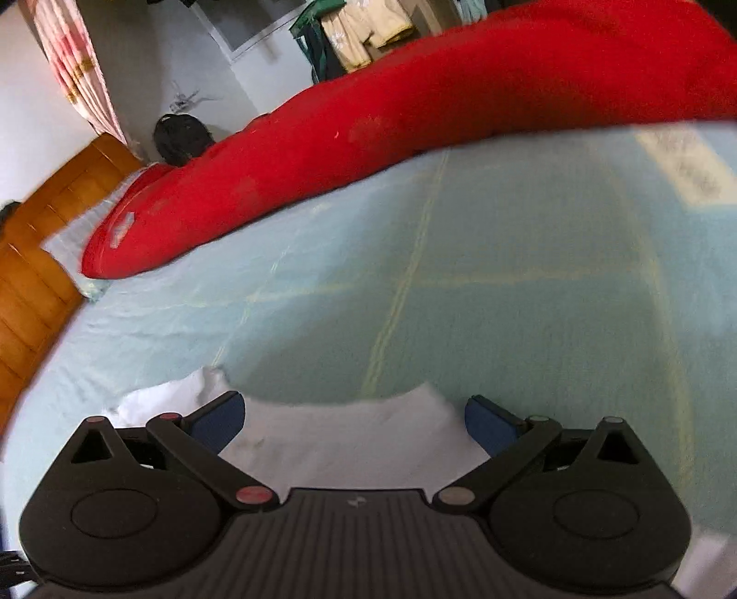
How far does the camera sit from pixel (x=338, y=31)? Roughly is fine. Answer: About 1042 mm from the camera.
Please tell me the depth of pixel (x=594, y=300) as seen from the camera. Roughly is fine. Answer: About 142 mm from the camera.
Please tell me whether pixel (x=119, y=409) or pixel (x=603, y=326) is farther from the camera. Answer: Pixel (x=119, y=409) sits farther back.
